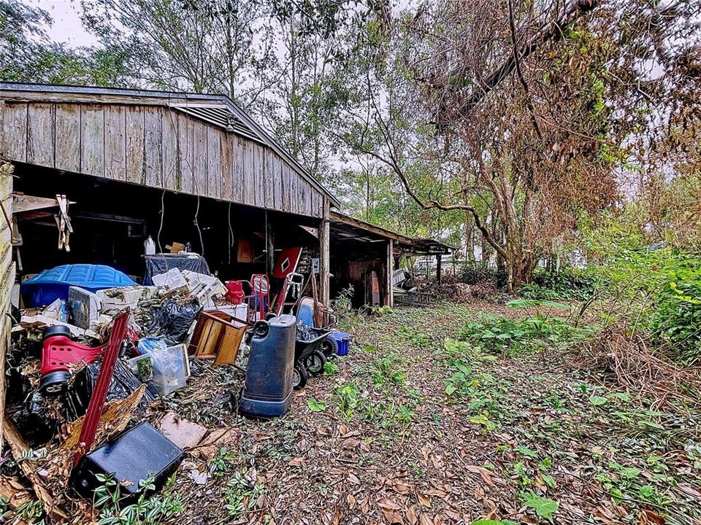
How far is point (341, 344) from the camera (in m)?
4.62
